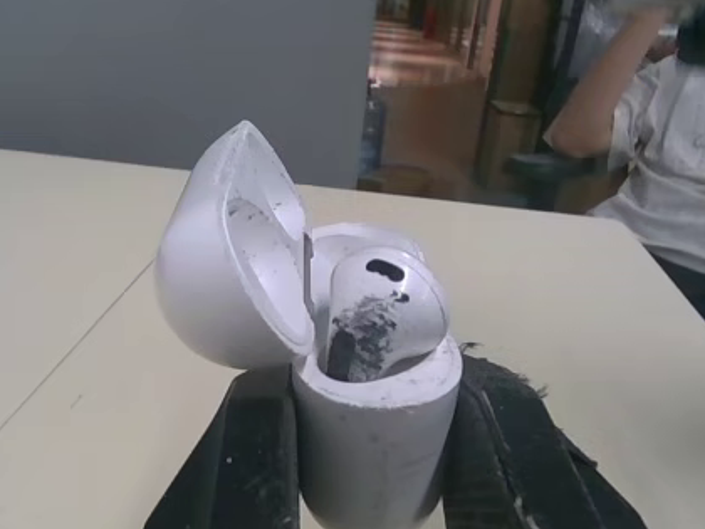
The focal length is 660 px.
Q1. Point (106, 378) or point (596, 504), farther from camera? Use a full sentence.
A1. Of point (106, 378) and point (596, 504), the one with the larger depth is point (106, 378).

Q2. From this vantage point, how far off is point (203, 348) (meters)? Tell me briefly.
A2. The camera sees point (203, 348) at a depth of 0.079 m.

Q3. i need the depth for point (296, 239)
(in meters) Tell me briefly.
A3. The camera depth at point (296, 239) is 0.088 m.

